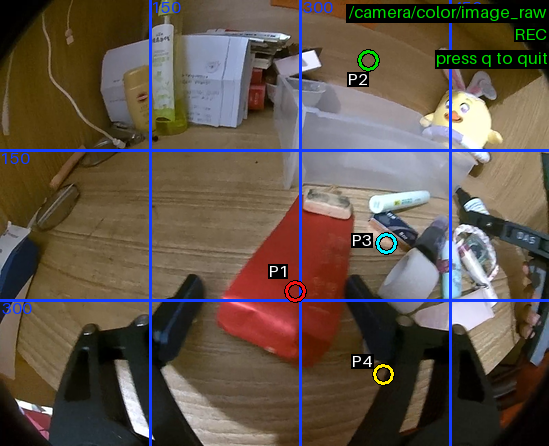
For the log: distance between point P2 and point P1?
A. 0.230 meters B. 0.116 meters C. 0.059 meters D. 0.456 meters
D. 0.456 meters

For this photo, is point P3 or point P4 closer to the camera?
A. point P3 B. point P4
B. point P4

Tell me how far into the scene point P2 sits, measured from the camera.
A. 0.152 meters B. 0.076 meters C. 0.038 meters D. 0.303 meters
D. 0.303 meters

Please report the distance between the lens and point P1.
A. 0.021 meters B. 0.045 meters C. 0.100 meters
C. 0.100 meters

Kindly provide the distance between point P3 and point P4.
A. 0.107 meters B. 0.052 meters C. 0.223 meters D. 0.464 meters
A. 0.107 meters

